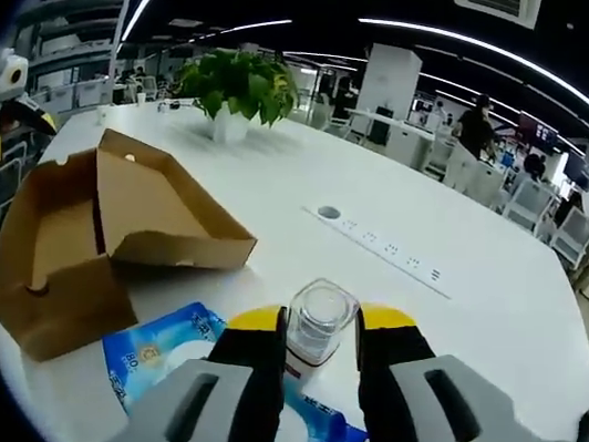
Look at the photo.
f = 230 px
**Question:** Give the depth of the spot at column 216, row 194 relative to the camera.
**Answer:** 403 millimetres

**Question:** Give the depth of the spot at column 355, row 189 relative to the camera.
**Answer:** 526 millimetres

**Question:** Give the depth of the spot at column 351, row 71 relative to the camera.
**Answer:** 4760 millimetres

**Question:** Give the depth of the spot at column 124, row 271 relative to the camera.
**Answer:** 220 millimetres

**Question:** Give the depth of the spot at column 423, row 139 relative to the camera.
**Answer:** 2543 millimetres

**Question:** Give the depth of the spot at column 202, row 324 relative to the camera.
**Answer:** 167 millimetres

